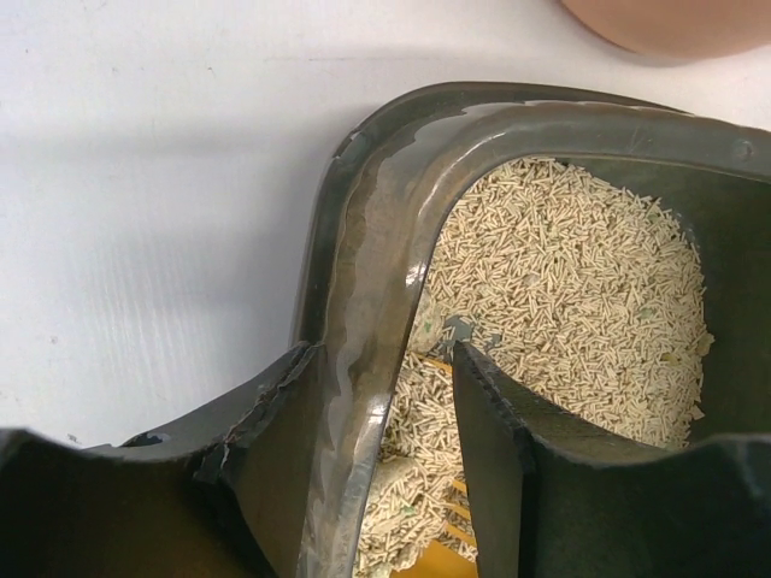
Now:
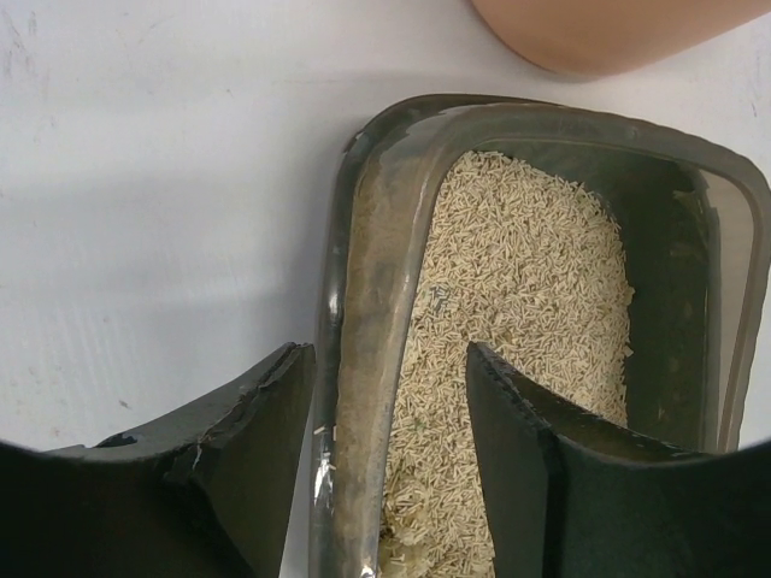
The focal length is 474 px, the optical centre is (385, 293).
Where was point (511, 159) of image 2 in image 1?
[565, 166]
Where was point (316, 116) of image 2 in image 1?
[318, 103]
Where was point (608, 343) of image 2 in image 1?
[673, 402]
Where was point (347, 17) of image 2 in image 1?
out of view
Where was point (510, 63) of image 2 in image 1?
[576, 39]
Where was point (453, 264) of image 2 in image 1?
[479, 295]
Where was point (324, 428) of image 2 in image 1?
hidden
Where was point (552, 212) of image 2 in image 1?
[614, 235]
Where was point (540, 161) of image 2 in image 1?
[603, 170]
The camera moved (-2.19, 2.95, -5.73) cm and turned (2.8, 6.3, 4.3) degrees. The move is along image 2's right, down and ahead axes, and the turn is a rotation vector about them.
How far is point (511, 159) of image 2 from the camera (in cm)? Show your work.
In image 1: (565, 166)
Lens distortion: small
Corrected for the turn = (565, 166) rotated by (-2.8, -6.3, -4.3) degrees = (497, 184)
Shift in y = 184 - 159 = 25 px
Pixels from centre = 184 - 293 = -109 px
Depth = (focal length · move down - pixels from centre · move ahead) / shift = (474 · 2.95 - (-109) · (-5.73)) / 25 = (1398.3 - 624.57) / 25 = 773.73 / 25 = 30.9 cm
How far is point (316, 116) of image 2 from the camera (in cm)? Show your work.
In image 1: (318, 103)
Lens distortion: small
Corrected for the turn = (318, 103) rotated by (-2.8, -6.3, -4.3) degrees = (252, 133)
Shift in x = 252 - 316 = -64 px
Pixels from centre = 252 - 385 = -133 px
Depth = (focal length · move right - pixels from centre · move ahead) / shift = (474 · (-2.19) - (-133) · (-5.73)) / (-64) = (-1038.06 - 762.09) / (-64) = -1800.15 / (-64) = 28.1 cm
